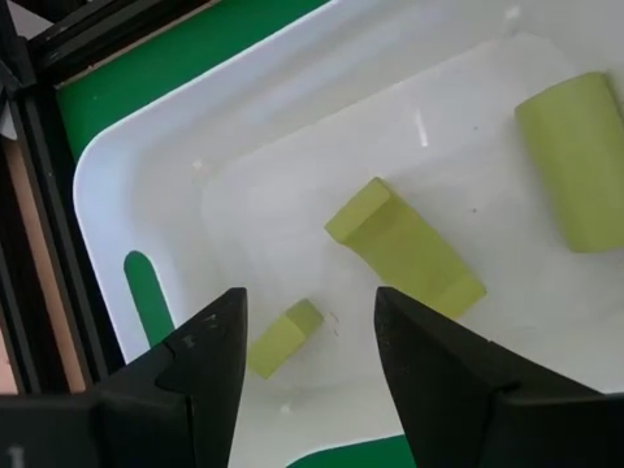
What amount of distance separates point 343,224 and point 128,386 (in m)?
0.13

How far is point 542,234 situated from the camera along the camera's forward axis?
18.3cm

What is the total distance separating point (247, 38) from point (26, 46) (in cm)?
12.7

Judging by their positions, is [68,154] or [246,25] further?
[68,154]

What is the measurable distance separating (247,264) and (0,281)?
0.548 feet

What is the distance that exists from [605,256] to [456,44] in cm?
10.5

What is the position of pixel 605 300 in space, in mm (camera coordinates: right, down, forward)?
(118, 27, 178)

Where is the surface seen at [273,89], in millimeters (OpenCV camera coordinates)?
(-15, -54, 156)

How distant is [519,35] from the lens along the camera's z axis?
0.18 metres

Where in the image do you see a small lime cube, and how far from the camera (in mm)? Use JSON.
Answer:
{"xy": [285, 338], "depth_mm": 186}

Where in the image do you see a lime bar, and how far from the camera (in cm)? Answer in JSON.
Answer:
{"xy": [406, 248], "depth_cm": 17.7}

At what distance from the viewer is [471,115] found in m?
0.19

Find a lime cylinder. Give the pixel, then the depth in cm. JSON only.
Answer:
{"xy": [588, 164], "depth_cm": 15.5}

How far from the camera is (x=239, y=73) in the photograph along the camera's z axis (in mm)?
135

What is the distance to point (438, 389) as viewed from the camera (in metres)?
0.08

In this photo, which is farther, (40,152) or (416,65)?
(40,152)

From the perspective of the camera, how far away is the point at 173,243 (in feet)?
0.64

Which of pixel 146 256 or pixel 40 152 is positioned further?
pixel 40 152

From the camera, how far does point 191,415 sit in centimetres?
5.7

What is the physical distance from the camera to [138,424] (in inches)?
1.62
